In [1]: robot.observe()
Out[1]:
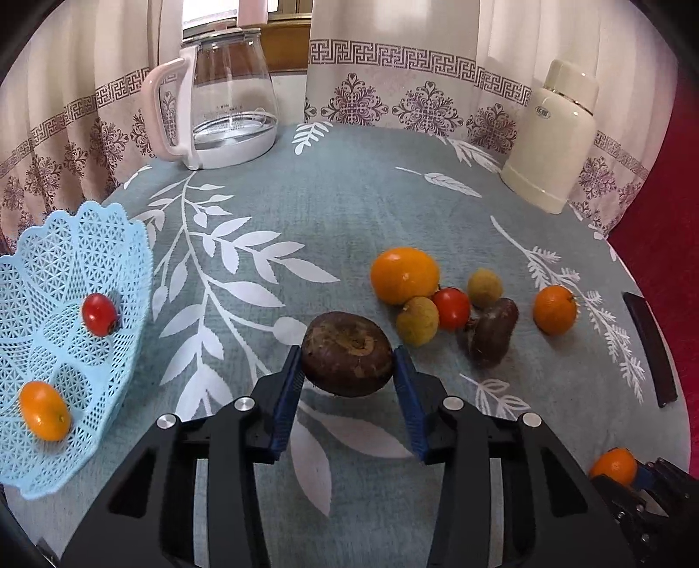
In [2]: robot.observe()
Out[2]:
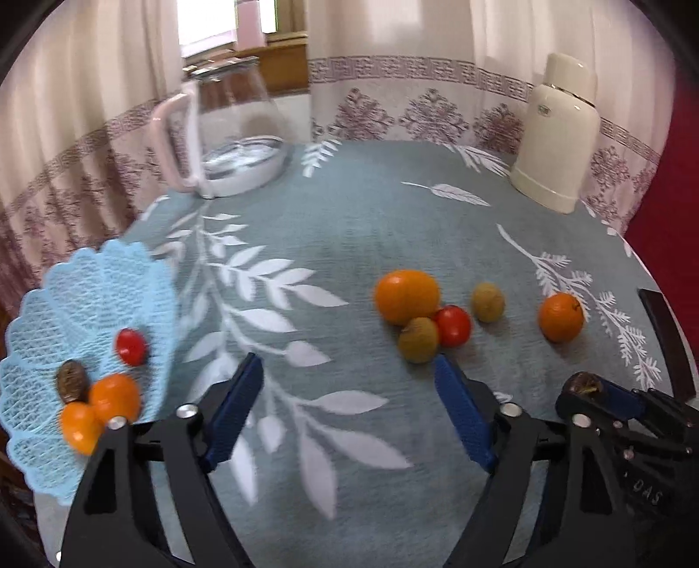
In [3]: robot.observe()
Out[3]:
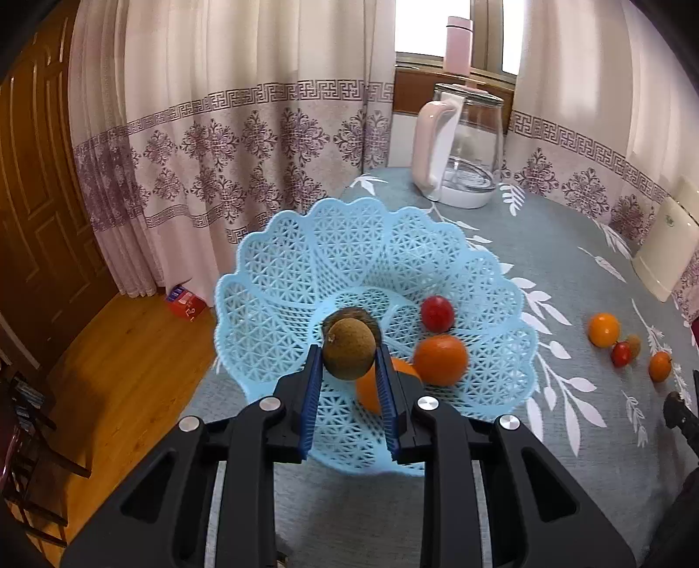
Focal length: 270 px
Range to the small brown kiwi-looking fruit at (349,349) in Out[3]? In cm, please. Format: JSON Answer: {"answer_cm": 11.2}
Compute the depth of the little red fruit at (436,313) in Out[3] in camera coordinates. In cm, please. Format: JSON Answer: {"answer_cm": 19.7}
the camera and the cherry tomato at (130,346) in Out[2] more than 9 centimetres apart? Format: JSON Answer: {"answer": true}
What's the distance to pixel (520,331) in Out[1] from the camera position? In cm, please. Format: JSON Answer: {"answer_cm": 16.7}
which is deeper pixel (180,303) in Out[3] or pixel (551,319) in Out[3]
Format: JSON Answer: {"answer": "pixel (180,303) in Out[3]"}
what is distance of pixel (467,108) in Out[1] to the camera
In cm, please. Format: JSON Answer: {"answer_cm": 41.8}
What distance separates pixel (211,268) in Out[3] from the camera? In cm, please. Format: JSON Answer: {"answer_cm": 96.9}
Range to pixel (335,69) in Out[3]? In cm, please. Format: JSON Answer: {"answer_cm": 42.9}
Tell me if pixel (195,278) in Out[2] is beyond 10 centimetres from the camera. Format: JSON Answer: {"answer": true}
